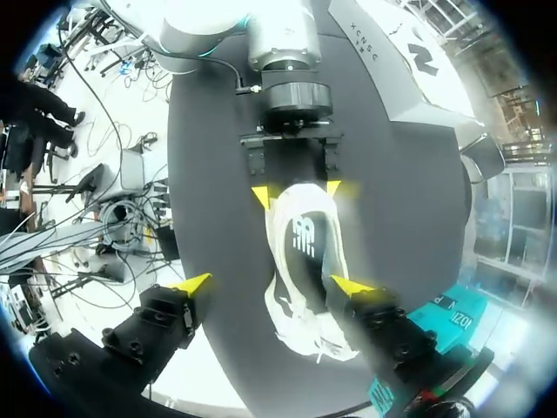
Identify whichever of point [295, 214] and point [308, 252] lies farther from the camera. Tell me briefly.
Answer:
The more distant is point [308, 252].
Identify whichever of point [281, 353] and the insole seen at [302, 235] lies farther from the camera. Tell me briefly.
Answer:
The more distant is point [281, 353].
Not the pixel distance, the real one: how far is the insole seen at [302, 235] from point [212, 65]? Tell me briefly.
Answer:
They're about 340 mm apart.
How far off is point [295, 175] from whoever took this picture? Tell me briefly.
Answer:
The camera is 272 mm from point [295, 175].
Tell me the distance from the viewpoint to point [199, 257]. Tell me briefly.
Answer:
Roughly 275 mm.
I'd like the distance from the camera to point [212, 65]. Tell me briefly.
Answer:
Point [212, 65] sits about 251 mm away.
